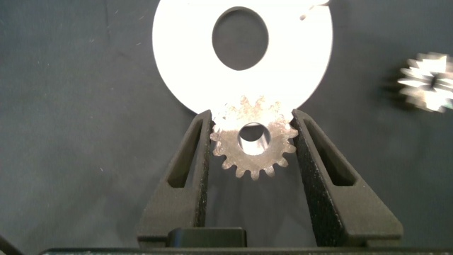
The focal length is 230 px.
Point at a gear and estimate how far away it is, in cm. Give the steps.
Position in the image: (253, 155)
Edge pixels: (231, 105), (273, 171)
Apparent size = √((273 − 231)² + (171 − 105)²) = 78 px
Real size ≈ 3.8 cm
Distance = focal length × real size ÷ apparent size = 230 × 3.8 ÷ 78 = 11.2 cm
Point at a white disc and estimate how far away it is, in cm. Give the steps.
Position in the image: (284, 78)
Edge pixels: (155, 56), (329, 56)
Apparent size = 329 − 155 = 174 px
Real size ≈ 13.9 cm
Distance = focal length × real size ÷ apparent size = 230 × 13.9 ÷ 174 = 18.4 cm
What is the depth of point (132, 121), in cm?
19.3
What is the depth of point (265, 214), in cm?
20.0
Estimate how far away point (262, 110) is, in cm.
11.0
